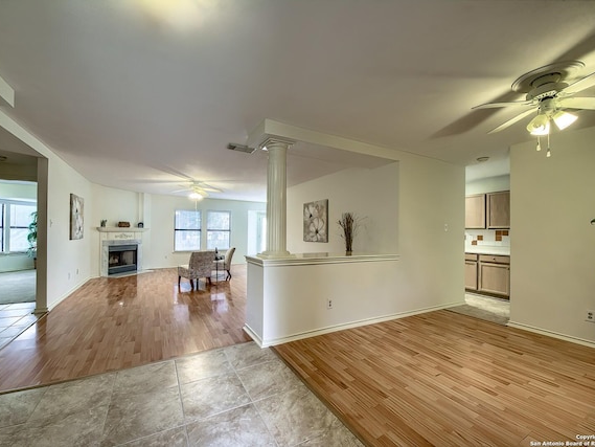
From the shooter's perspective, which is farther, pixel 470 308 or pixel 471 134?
pixel 470 308

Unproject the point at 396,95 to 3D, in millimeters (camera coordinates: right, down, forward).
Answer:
(891, -1158, 2274)

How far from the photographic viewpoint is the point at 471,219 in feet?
18.7

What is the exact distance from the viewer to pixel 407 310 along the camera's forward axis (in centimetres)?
395

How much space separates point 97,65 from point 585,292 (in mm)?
5431

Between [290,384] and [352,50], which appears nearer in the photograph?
[352,50]

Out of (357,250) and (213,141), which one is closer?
(213,141)

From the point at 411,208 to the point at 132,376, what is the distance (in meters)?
4.07

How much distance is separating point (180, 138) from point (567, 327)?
545 cm

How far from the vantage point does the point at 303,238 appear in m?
6.38

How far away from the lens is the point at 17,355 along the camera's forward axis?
237 cm

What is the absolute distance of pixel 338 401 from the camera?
1908 mm

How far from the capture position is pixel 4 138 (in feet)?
9.20

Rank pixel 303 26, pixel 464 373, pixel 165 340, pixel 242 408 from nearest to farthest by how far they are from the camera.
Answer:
1. pixel 303 26
2. pixel 242 408
3. pixel 464 373
4. pixel 165 340

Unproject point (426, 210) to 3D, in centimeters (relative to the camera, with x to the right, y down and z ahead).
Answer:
(208, -20, 412)

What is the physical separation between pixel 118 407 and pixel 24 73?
8.88 ft

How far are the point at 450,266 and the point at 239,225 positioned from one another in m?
6.89

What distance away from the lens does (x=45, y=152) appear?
3467mm

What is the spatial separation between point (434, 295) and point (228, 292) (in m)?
3.91

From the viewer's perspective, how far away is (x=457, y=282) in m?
4.56

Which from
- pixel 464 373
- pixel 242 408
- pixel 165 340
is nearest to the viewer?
pixel 242 408

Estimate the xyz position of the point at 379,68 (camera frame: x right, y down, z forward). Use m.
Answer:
(0.61, -1.17, 1.89)

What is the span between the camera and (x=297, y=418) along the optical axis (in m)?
1.73
